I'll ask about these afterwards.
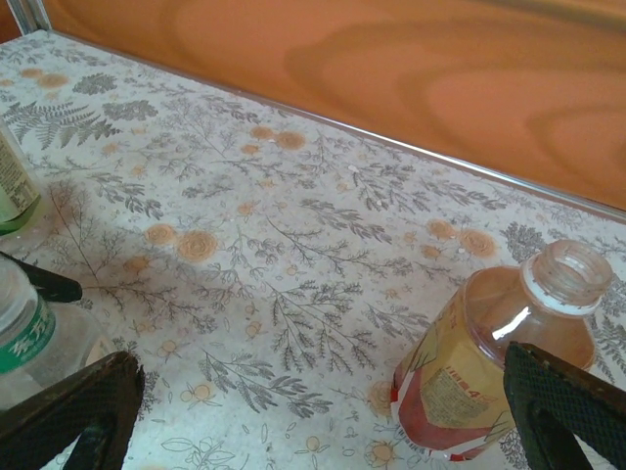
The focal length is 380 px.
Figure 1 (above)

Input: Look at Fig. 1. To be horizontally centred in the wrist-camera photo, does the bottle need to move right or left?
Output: Left.
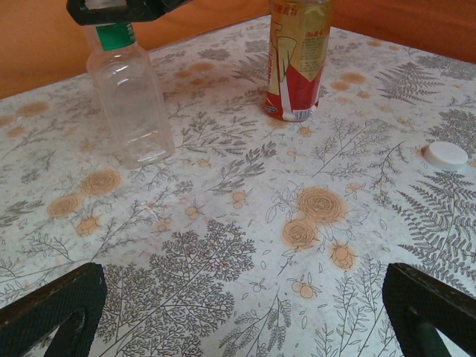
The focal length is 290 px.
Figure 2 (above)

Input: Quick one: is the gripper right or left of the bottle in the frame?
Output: Right.
